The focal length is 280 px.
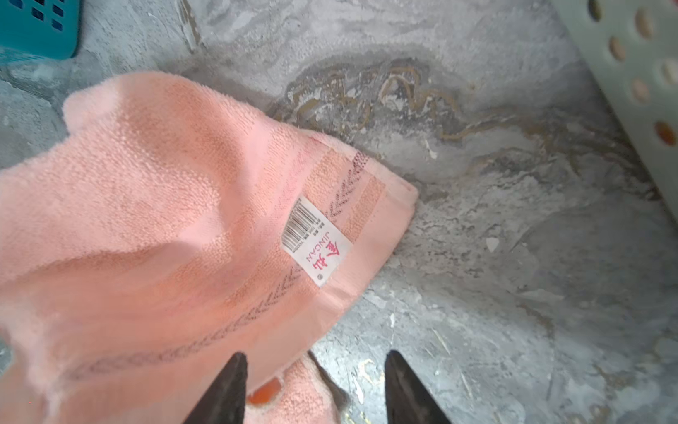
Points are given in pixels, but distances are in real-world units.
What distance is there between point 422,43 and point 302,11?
72 millimetres

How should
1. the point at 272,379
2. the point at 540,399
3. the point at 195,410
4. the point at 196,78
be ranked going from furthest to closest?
1. the point at 196,78
2. the point at 272,379
3. the point at 540,399
4. the point at 195,410

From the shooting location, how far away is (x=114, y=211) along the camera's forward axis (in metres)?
0.133

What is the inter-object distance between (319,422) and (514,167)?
156 mm

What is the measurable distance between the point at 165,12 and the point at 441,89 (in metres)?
0.201

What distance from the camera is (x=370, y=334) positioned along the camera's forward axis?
0.150 meters

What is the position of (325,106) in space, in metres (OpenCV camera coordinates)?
(-0.009, -0.056, 0.156)

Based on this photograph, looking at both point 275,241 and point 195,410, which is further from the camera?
point 275,241

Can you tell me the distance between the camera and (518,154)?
0.424 feet

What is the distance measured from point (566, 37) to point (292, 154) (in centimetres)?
12.8

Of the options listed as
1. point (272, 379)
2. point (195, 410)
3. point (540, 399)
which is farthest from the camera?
point (272, 379)

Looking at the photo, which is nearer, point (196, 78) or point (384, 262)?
point (384, 262)

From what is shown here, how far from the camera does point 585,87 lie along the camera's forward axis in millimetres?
122

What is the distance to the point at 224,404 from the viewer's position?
66mm

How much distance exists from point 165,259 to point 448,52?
0.178 metres

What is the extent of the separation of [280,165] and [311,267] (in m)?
0.056

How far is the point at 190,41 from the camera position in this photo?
0.607 ft

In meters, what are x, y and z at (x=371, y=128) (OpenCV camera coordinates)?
(0.016, -0.041, 0.148)

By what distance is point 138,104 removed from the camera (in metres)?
0.125

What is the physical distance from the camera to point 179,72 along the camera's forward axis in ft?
0.619

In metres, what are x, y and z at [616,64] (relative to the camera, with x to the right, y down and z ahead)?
(0.095, -0.048, 0.104)

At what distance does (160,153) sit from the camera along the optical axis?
0.425ft

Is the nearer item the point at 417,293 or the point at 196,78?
the point at 417,293
